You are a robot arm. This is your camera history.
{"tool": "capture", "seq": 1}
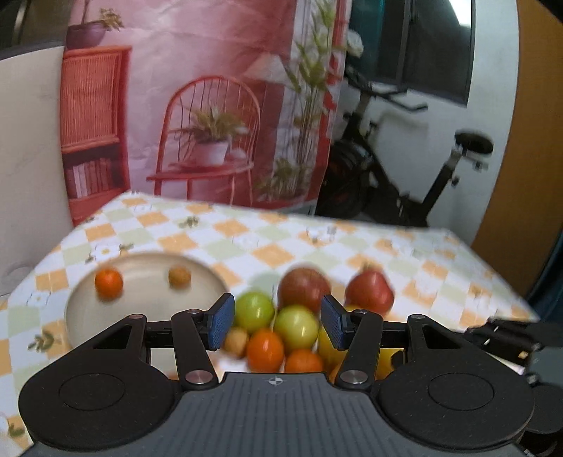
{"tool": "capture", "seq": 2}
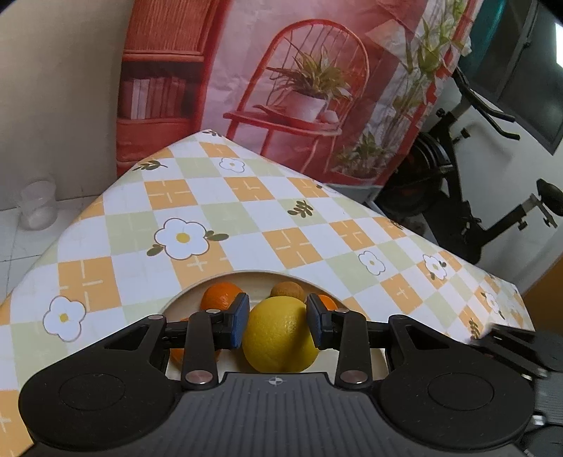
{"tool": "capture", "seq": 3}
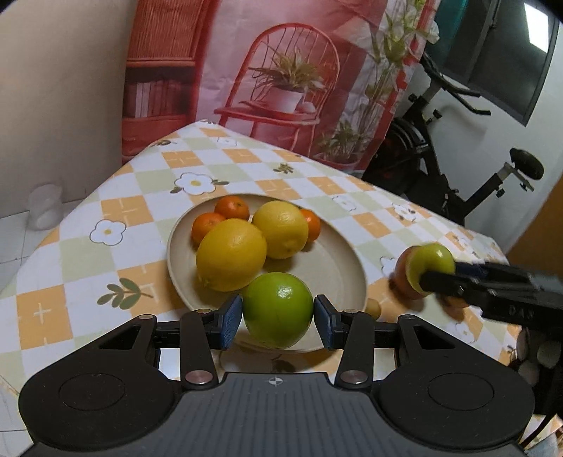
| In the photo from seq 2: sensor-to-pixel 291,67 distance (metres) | 0.61 |
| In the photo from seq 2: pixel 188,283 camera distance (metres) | 0.22 |
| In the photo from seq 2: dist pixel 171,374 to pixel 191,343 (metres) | 0.10 |
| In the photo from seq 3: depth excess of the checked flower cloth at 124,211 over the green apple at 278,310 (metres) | 0.13 |
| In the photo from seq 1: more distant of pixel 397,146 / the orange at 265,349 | pixel 397,146 |
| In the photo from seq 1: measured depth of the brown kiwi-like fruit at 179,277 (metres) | 0.31 |
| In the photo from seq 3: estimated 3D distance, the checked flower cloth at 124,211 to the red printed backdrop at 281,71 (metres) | 0.73 |
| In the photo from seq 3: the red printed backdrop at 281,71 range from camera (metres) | 0.74 |
